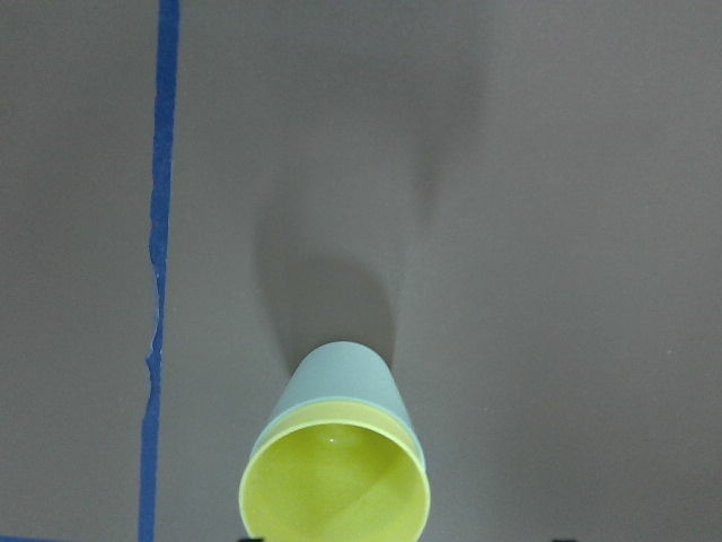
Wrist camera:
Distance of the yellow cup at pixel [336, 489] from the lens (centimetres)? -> 26 centimetres
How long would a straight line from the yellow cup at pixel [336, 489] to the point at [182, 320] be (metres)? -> 0.12 metres
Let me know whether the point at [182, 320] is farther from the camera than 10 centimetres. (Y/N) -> Y
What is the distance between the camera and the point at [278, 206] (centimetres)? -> 27 centimetres
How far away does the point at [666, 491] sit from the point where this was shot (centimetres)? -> 35 centimetres
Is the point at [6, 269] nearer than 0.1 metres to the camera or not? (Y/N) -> N
